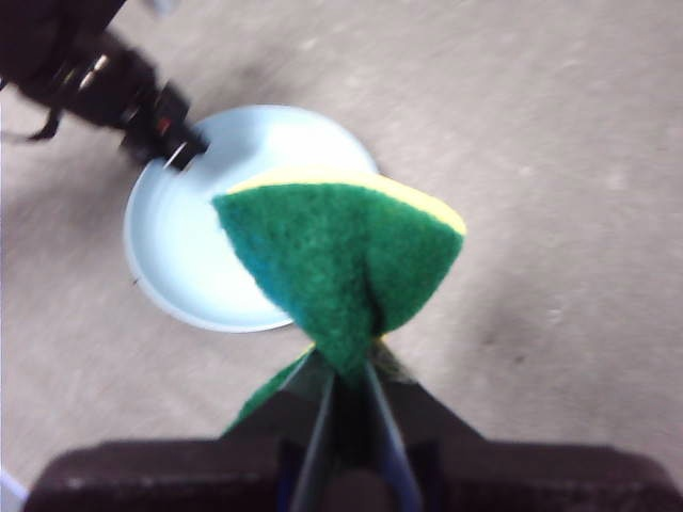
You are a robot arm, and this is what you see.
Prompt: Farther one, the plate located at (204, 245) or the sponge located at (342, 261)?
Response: The plate is the farther one.

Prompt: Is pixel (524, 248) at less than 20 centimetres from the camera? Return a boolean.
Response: False

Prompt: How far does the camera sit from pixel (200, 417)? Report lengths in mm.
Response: Looks like 336 millimetres.

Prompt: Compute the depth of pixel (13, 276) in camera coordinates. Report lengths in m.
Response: Roughly 0.384 metres.

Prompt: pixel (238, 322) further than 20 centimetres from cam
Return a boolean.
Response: True

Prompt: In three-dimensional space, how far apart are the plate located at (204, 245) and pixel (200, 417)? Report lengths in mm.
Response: It's about 132 millimetres.

